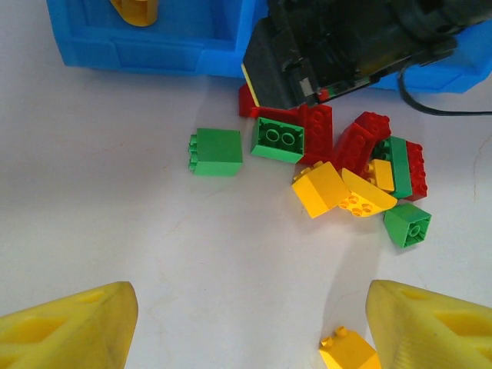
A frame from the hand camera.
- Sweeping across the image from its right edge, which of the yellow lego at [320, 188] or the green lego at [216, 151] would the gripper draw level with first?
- The yellow lego.
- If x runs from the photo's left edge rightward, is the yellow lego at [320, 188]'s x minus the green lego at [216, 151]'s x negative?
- No.
